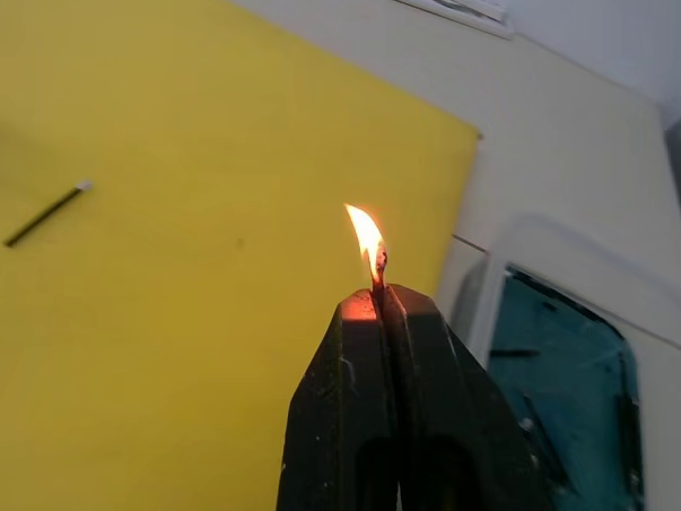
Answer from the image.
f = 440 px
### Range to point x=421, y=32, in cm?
50.2 centimetres

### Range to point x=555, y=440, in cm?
24.6 centimetres

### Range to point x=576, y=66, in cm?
57.8 centimetres

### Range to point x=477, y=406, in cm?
6.3 centimetres

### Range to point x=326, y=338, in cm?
7.8 centimetres

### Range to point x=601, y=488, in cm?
24.2 centimetres

